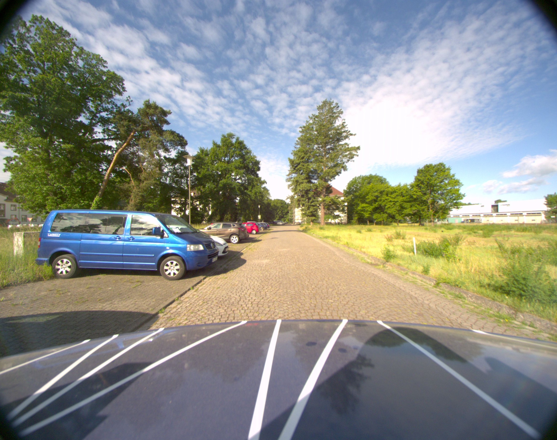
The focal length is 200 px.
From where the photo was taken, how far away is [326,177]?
45.8m

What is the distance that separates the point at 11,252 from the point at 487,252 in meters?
18.3

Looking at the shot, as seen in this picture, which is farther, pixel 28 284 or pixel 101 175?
pixel 101 175

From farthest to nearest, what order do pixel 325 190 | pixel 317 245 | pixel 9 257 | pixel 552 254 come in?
pixel 325 190
pixel 317 245
pixel 552 254
pixel 9 257

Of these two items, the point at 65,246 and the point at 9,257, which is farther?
the point at 9,257

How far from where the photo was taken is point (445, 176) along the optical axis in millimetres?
31995

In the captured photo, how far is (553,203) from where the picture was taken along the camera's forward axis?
249 feet

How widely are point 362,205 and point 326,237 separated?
3616 cm

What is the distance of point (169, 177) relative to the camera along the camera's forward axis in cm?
4087

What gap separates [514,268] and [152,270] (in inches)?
355

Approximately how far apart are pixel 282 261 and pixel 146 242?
15.8 ft

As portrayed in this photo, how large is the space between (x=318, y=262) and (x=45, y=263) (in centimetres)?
848

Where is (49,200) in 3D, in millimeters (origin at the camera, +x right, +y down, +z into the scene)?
(-30479, -2910, 25893)

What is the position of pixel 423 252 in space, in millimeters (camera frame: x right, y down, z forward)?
(5246, 1115, 7145)

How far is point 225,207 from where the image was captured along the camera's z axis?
2034 inches

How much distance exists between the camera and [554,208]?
7558 centimetres

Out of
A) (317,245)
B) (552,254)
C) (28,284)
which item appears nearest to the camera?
(28,284)

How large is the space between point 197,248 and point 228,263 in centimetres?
285

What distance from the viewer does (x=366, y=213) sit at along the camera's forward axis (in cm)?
4969

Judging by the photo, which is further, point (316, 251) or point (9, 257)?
point (316, 251)

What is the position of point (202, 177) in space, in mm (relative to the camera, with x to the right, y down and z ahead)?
(-17448, -9929, 44004)

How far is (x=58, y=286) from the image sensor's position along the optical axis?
529 cm

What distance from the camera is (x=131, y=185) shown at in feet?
93.4
